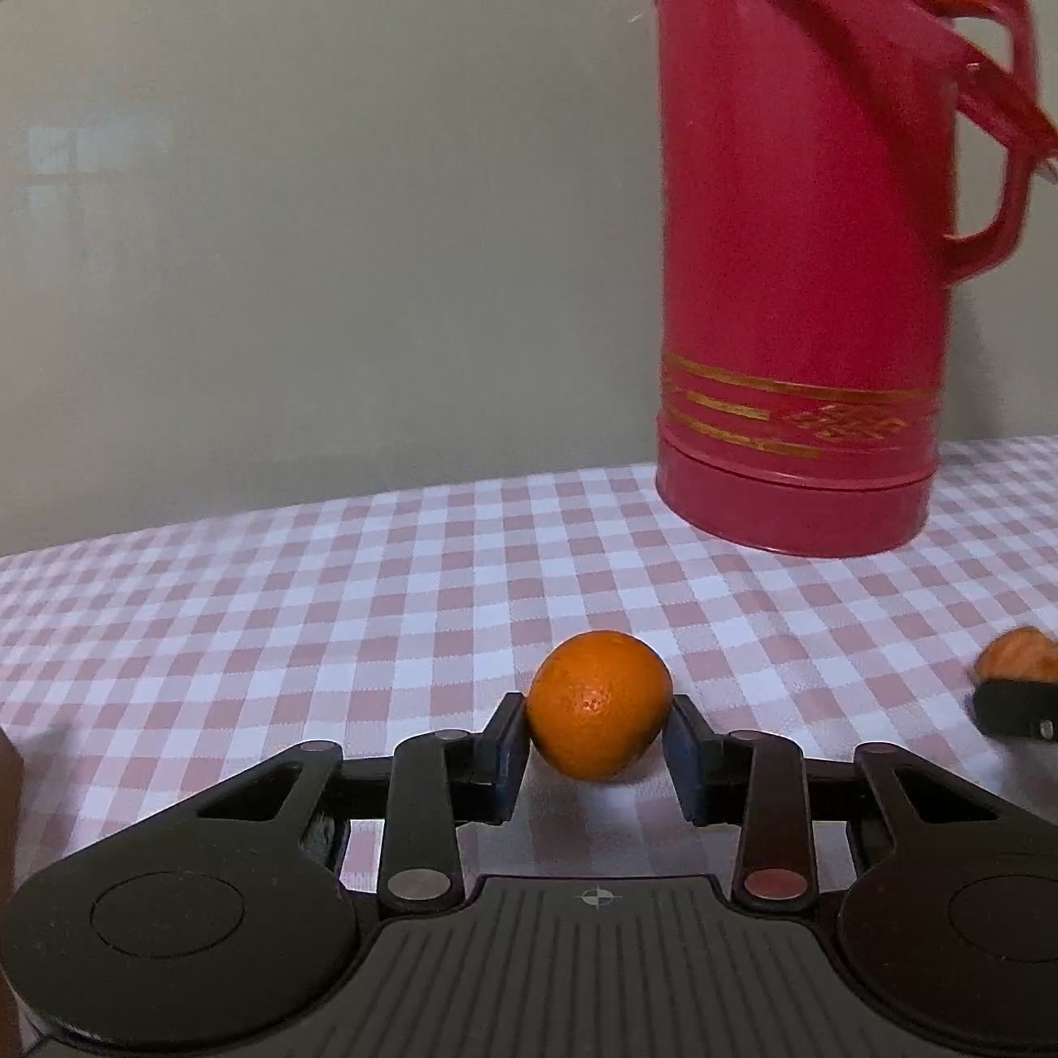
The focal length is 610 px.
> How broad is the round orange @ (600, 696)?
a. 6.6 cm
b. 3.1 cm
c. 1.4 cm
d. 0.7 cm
b
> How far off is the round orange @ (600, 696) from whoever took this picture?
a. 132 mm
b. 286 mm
a
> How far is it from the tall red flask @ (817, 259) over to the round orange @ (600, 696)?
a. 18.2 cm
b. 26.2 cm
a
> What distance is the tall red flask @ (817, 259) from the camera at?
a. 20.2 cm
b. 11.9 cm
a
